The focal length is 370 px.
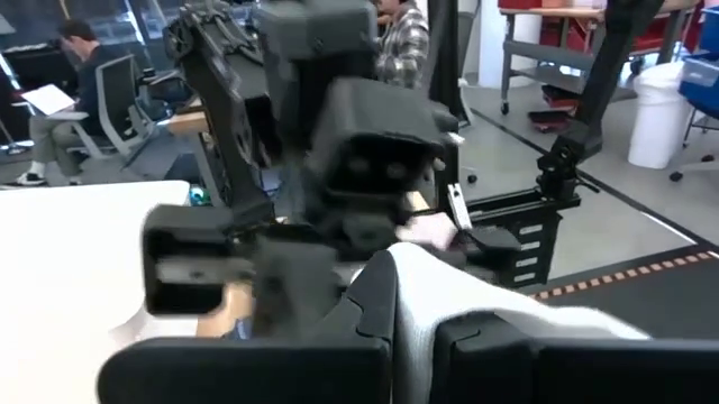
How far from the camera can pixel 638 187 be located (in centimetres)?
230.8

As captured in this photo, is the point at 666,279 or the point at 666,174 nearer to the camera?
the point at 666,279

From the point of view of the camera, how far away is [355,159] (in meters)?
0.156

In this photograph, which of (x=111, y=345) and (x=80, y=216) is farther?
(x=80, y=216)

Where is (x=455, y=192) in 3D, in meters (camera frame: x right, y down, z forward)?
(0.167, -0.024, 0.654)

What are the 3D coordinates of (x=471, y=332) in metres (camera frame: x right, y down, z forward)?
(0.018, 0.021, 0.060)

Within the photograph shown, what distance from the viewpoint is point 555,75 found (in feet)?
10.039

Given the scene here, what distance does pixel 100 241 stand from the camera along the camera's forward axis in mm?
525

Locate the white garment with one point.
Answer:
(418,320)

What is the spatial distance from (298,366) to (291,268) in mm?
115

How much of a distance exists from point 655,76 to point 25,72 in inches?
188.51

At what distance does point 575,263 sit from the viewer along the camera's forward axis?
5.819ft

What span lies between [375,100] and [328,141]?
0.028 m

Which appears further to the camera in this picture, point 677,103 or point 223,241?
point 677,103

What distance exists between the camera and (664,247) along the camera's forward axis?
180.3cm

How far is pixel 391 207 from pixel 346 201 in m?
0.023

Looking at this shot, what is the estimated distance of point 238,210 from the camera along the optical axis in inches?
22.85

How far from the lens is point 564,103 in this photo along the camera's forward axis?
3133mm
